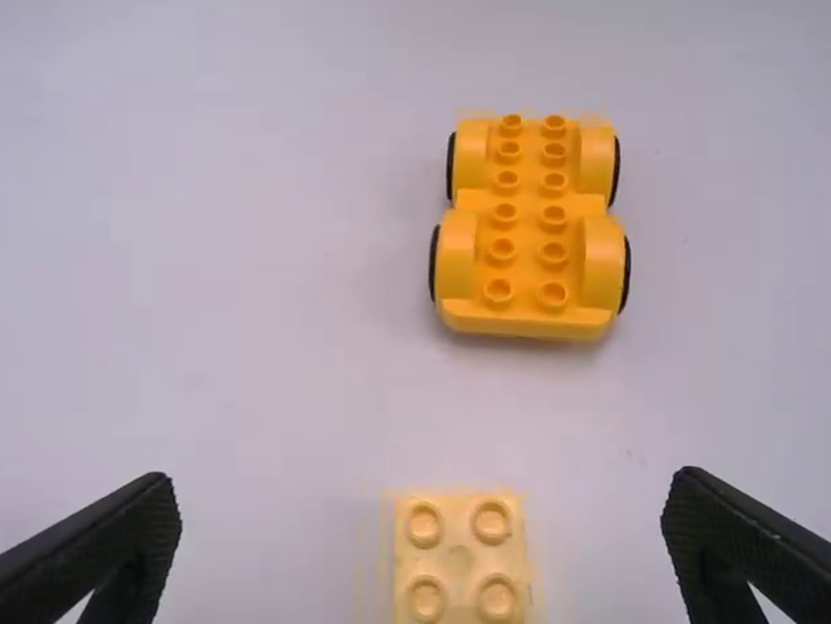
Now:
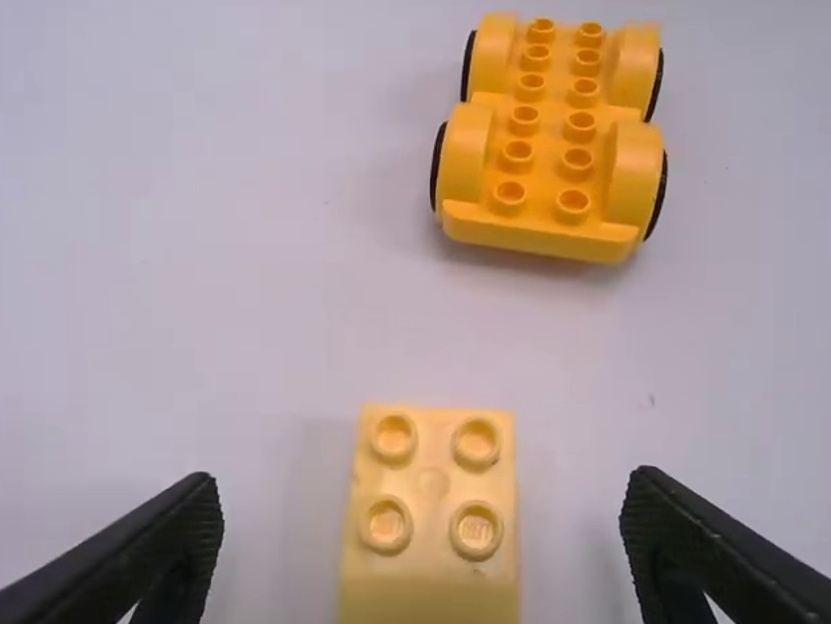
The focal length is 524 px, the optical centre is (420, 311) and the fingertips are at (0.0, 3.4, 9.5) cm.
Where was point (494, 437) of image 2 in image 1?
[506, 515]
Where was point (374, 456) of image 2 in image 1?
[409, 541]
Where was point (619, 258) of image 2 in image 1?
[598, 335]
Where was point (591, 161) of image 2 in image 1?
[565, 253]
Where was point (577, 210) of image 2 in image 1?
[558, 302]
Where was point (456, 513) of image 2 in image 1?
[480, 585]
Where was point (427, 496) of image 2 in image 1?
[456, 572]
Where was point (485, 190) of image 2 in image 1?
[477, 288]
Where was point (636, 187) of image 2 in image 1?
[605, 276]
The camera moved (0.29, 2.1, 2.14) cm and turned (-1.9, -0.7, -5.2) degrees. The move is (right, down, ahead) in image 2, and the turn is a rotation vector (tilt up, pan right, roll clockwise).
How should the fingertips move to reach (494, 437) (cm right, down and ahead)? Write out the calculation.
Same point in image 1: (506, 515)
Lens distortion: small
With the camera's turn undone = (506, 515) rotated by (1.9, 0.7, 5.2) degrees = (494, 503)
Shift in y = 503 - 437 = 66 px
Pixels from centre = 503 - 311 = 192 px
Depth = (focal length × move down - pixels from centre × move ahead) / shift = (524 × 2.1 - 192 × 2.14) / 66 = (1100.4 - 410.88) / 66 = 689.52 / 66 = 10.4 cm
Right of the camera = (x - centre x) × depth / focal length = (494 - 420) × 10.4 / 524 = 1.5 cm
Down from the camera = (y - centre y) × depth / focal length = (437 - 311) × 10.4 / 524 = 2.5 cm
From the fingertips = (right, down, depth) - fingertips = (1.5, 2.5, 10.4) - (0.0, 3.4, 9.5) = (1.5, -0.9, 0.9) cm
If I closed now, would that point be between the fingertips? maybe
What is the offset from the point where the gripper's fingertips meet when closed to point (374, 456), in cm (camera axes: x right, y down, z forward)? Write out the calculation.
Same point in image 1: (409, 541)
Lens distortion: small
With the camera's turn undone = (409, 541) rotated by (1.9, 0.7, 5.2) degrees = (396, 519)
Shift in y = 519 - 456 = 63 px
Pixels from centre = 519 - 311 = 208 px
Depth = (focal length × move down - pixels from centre × move ahead) / shift = (524 × 2.1 - 208 × 2.14) / 63 = (1100.4 - 445.12) / 63 = 655.28 / 63 = 10.4 cm
Right of the camera = (x - centre x) × depth / focal length = (374 - 420) × 10.4 / 524 = -0.9 cm
Down from the camera = (y - centre y) × depth / focal length = (456 - 311) × 10.4 / 524 = 2.9 cm
From the fingertips = (right, down, depth) - fingertips = (-0.9, 2.9, 10.4) - (0.0, 3.4, 9.5) = (-0.9, -0.5, 0.9) cm
If I closed now, would that point be between the fingertips? maybe
